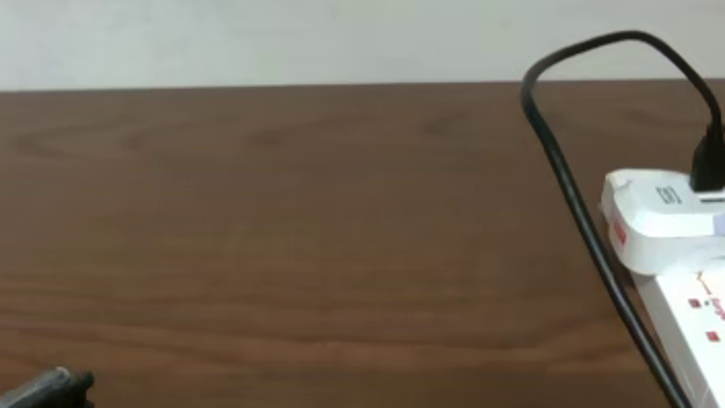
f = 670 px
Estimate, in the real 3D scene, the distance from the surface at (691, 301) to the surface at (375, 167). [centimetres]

23.8 centimetres

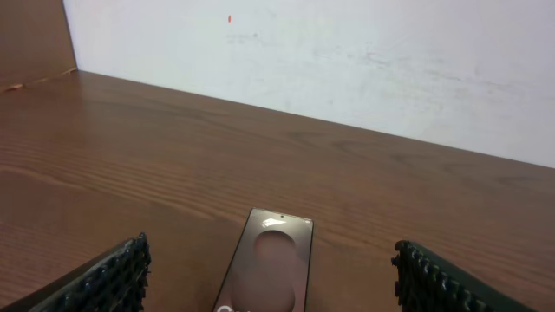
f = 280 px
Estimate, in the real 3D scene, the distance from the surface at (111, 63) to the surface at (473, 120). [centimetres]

78.6 centimetres

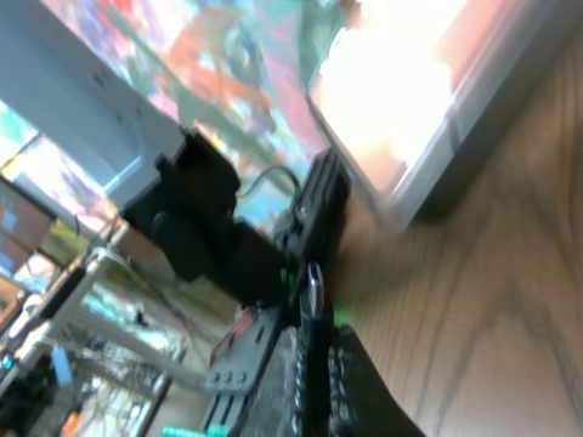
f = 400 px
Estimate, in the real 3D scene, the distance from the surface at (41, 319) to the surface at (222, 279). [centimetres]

119.9 centimetres

